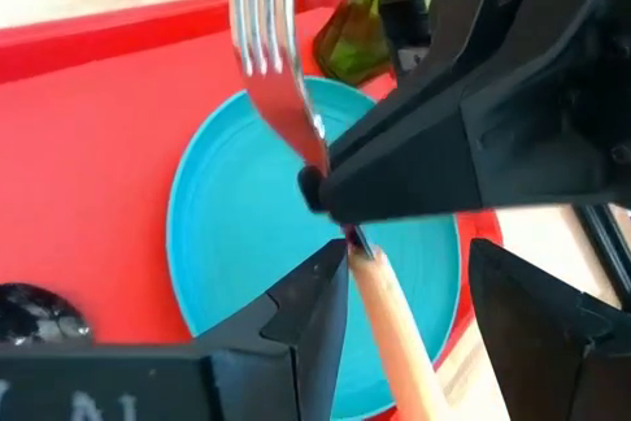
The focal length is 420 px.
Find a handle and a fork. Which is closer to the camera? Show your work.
Handle: pixel (405, 360), depth ≈ 10.5 cm
Fork: pixel (264, 29), depth ≈ 7.4 cm
Depths: 7.4 < 10.5
Closer to the camera: fork
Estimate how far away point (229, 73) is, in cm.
32.1
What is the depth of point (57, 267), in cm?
22.4
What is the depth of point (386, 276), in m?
0.106
